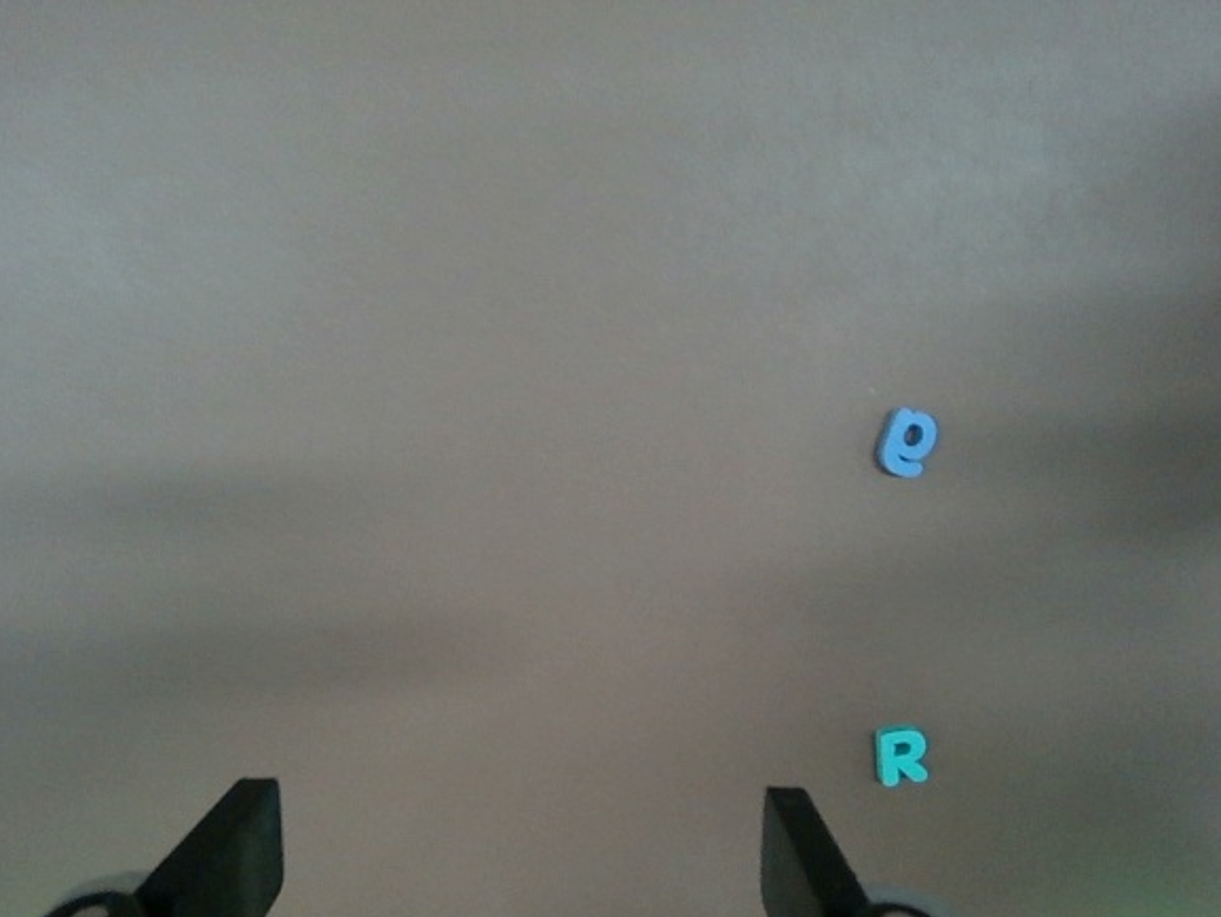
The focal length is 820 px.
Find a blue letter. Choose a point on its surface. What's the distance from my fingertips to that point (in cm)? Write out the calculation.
Where the fingertips would meet: pixel (523, 825), depth ≈ 16.4 cm
Blue letter: pixel (909, 438), depth ≈ 41.7 cm
Ahead = object depth − fingertip depth = 41.7 − 16.4 = 25.3 cm
Right of the fingertips ≈ 18.1 cm
Down from the fingertips ≈ -10.2 cm
Straight-line distance = √(ahead² + right² + down²) = √(25.3² + 18.1² + (-10.2)²) = 32.7 cm
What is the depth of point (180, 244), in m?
0.39
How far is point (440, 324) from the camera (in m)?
0.40
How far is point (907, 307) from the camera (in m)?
0.40
